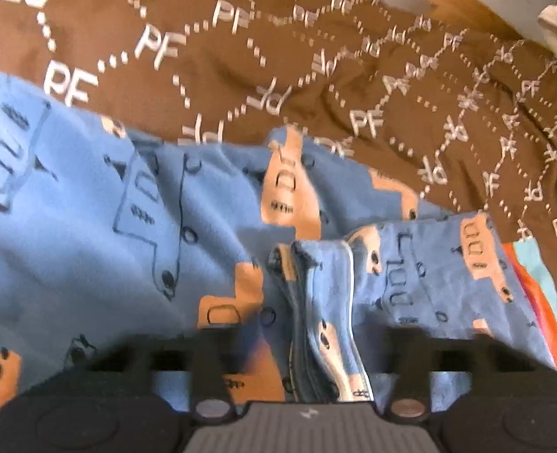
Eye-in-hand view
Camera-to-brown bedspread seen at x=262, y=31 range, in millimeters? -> 239 mm
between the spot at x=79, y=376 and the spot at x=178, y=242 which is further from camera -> the spot at x=178, y=242
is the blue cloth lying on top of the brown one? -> yes, it is
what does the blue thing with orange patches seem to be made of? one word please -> fabric
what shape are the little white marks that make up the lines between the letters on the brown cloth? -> small round dots
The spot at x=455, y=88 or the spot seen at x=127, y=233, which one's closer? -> the spot seen at x=127, y=233
